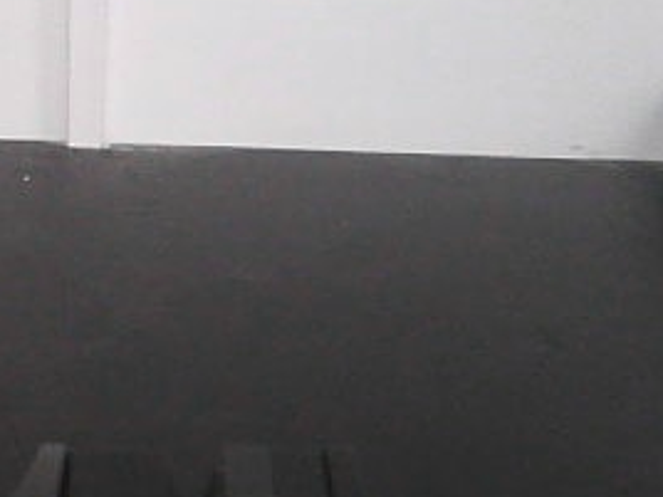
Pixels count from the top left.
Which lies at a shorter distance from the camera: the spot at pixel 218,43 or the spot at pixel 184,394?
the spot at pixel 184,394
Find the depth of the spot at pixel 387,65.
~860 millimetres
What is the distance between the camera and the spot at pixel 179,124?
~846 millimetres
Looking at this photo, what's the depth of the spot at pixel 169,137?
~847 millimetres
the depth at the spot at pixel 649,325?
~640 millimetres
From this vantage point, how far off is the spot at pixel 426,30?
~857 millimetres
Distance from the spot at pixel 169,137 to the spot at pixel 649,325?
~360 millimetres
